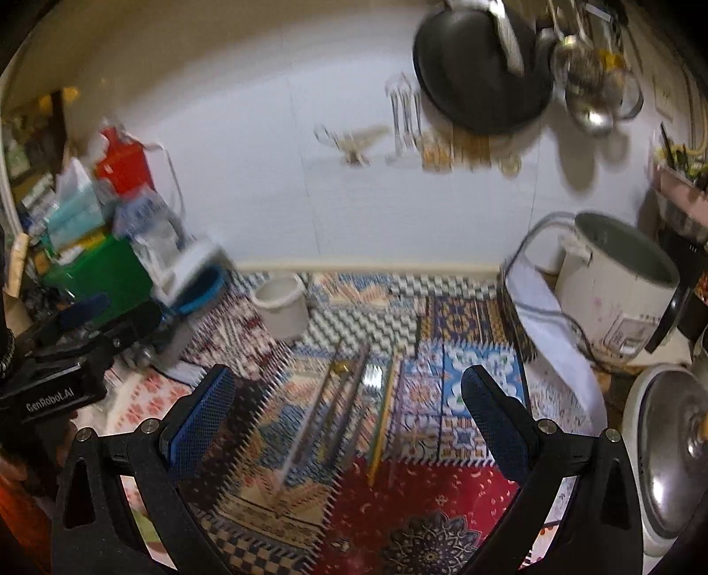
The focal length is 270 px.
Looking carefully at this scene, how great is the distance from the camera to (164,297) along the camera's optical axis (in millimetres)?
470

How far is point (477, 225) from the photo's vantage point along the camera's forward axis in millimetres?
474

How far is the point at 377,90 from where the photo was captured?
14.10 inches

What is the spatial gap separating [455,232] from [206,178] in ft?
1.780

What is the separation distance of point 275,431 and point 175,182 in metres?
0.592

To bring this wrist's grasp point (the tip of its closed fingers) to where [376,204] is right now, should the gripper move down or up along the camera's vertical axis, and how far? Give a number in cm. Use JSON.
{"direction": "up", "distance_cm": 20.3}

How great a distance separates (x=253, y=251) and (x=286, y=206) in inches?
6.03

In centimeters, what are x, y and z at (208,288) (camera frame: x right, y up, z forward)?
(-31.3, 0.8, 56.7)

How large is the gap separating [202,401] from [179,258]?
483mm

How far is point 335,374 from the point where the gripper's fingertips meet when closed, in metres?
0.301

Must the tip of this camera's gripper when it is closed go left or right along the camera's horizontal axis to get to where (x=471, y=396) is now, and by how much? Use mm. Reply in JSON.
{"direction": "right", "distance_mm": 51}

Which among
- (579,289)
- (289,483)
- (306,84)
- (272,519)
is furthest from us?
(306,84)

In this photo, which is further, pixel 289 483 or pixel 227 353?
pixel 227 353

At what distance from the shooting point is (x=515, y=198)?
42.0 centimetres

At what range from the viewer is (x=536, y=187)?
39.4 cm

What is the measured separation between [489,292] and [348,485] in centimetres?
43.8

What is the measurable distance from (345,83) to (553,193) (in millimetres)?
434

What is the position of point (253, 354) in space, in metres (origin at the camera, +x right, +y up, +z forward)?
(-0.167, -0.113, 0.464)

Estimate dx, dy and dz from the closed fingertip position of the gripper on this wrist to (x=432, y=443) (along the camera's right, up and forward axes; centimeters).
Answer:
(11.1, -16.0, 17.4)

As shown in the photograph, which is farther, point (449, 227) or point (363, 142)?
point (449, 227)

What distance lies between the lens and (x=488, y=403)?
0.276ft

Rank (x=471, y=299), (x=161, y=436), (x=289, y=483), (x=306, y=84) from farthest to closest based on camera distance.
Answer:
1. (x=471, y=299)
2. (x=306, y=84)
3. (x=289, y=483)
4. (x=161, y=436)

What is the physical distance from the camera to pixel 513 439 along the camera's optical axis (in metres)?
0.065

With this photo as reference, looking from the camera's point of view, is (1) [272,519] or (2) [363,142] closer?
(1) [272,519]

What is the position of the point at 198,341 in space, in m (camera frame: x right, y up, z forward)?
(-0.310, -0.102, 0.505)

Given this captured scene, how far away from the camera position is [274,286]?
0.487 metres

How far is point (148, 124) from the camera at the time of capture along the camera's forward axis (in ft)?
1.418
